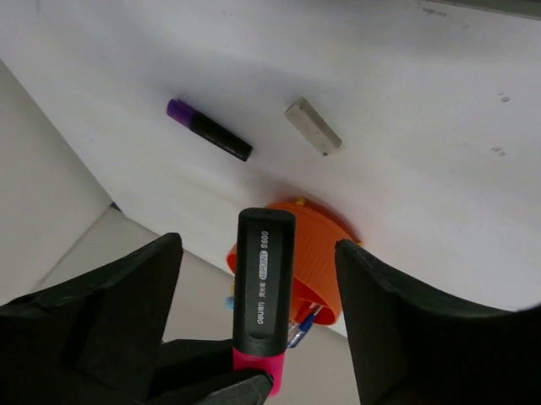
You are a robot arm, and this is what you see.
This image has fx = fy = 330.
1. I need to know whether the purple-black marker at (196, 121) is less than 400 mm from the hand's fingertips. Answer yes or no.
Yes
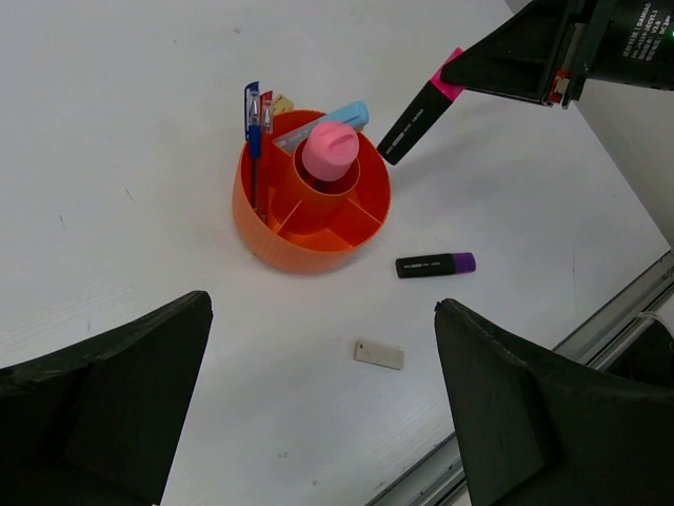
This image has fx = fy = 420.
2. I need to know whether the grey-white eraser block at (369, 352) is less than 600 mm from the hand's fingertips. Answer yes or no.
Yes
